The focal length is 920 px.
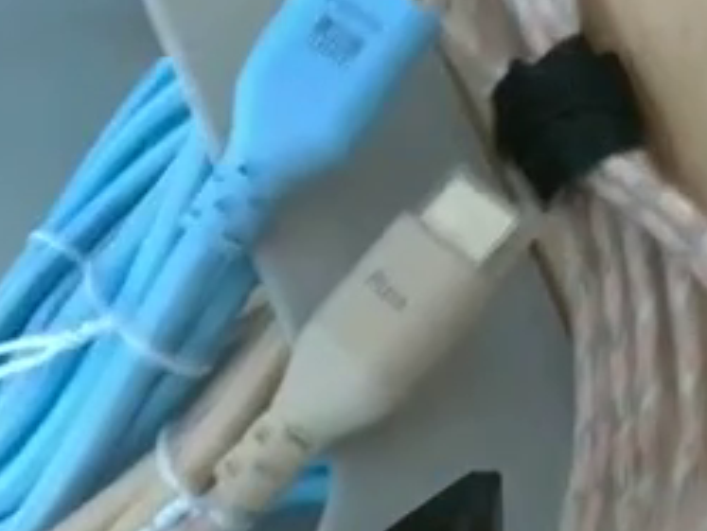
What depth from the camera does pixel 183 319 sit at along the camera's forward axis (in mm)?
143

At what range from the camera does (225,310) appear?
0.145 meters

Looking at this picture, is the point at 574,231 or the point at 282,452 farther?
the point at 574,231

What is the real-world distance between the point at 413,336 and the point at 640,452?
0.051 meters

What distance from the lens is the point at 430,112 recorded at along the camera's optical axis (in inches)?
6.22

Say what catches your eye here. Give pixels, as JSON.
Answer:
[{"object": "pale braided cable coil", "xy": [634, 398]}, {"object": "beige cable", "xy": [339, 356]}]

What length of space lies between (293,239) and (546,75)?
4.8 cm

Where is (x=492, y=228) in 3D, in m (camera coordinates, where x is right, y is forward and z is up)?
(0.019, 0.128, 0.005)

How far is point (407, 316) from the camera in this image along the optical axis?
12.7 centimetres

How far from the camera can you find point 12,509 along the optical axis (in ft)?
0.529

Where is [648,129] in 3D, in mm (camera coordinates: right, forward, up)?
(48, 147, 23)

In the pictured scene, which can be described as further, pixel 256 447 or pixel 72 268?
pixel 72 268

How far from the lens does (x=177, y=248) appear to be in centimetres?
14.1

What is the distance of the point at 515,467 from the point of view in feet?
0.491

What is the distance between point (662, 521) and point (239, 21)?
107mm

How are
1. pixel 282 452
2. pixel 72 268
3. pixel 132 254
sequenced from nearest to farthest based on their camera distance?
pixel 282 452
pixel 132 254
pixel 72 268

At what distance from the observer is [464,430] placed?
0.472 feet

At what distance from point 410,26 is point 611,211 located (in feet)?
0.139
